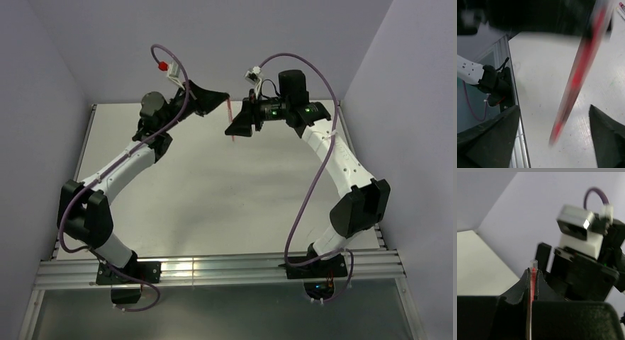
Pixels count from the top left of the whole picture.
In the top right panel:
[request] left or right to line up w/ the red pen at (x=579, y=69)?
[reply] right
